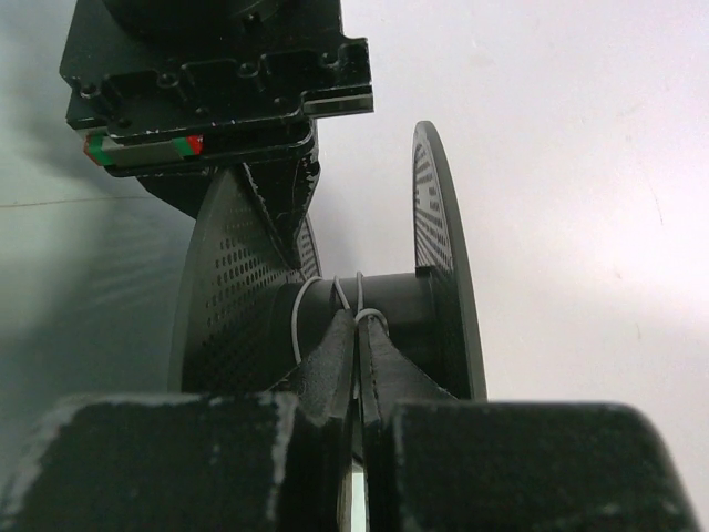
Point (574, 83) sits 31.4 centimeters from the camera.
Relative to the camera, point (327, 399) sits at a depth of 7.5 centimeters.
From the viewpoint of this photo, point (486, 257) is 34.3 centimeters away.
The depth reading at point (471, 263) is 34.6 centimeters.
